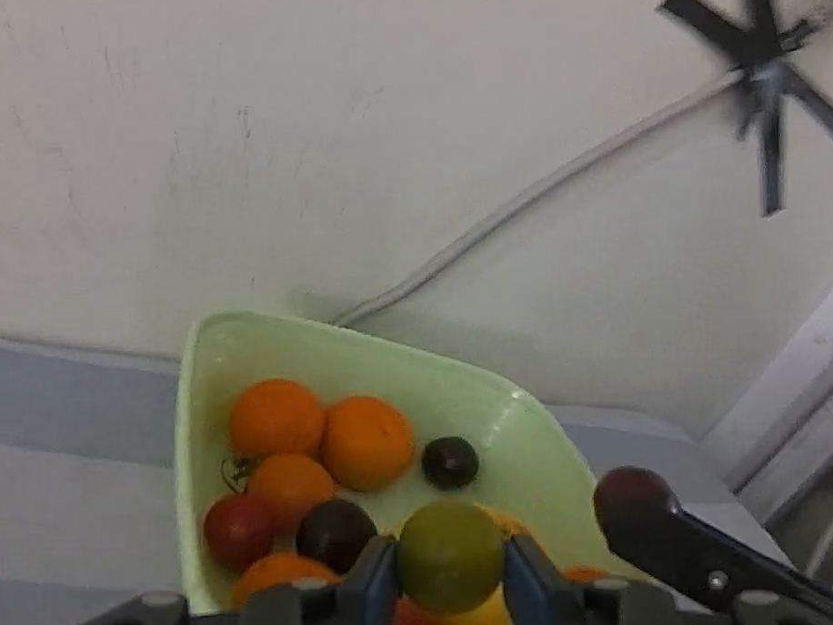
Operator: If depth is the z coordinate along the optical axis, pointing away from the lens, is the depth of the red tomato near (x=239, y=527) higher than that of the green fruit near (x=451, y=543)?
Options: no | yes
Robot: yes
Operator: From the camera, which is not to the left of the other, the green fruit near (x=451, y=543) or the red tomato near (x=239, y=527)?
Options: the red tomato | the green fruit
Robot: the green fruit
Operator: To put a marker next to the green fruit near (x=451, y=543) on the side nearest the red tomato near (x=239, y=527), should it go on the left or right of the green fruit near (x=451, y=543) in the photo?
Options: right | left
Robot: left
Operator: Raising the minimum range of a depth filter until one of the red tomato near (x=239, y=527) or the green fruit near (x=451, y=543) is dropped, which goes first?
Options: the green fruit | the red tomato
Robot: the green fruit
